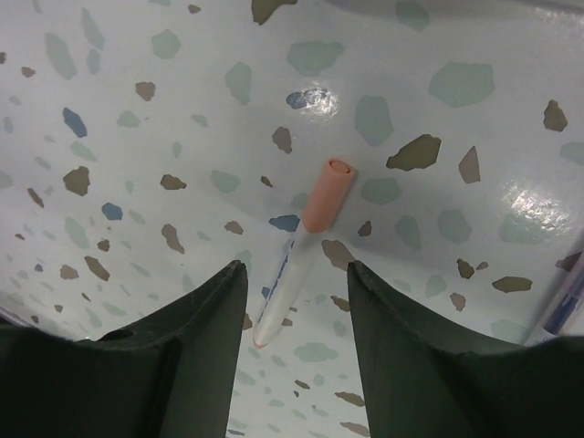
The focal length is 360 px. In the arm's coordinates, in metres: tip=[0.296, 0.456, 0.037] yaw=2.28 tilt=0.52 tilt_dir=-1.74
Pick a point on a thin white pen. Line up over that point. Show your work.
Thin white pen: pixel (294, 260)
Where the gripper would land: (312, 241)
Offset right in the image ≈ -0.009 m
Offset up in the image ≈ -0.013 m
Image right, in the arm's axes = (cos(yaw), sin(yaw)) = (cos(2.28), sin(2.28)) = (-0.651, 0.759)
Image up, in the arm's axes = (-sin(yaw), cos(yaw)) = (-0.759, -0.651)
Move = offset right · image right + offset up · image up = -0.009 · (-0.651, 0.759) + (-0.013) · (-0.759, -0.651) = (0.016, 0.002) m
Target = tip + move = (0.296, 0.456) + (0.016, 0.002) = (0.312, 0.458) m
Distance to move = √(0.016² + 0.002²) = 0.016 m
Lined up before the move (within 0.02 m)? 0.016 < 0.02, so yes
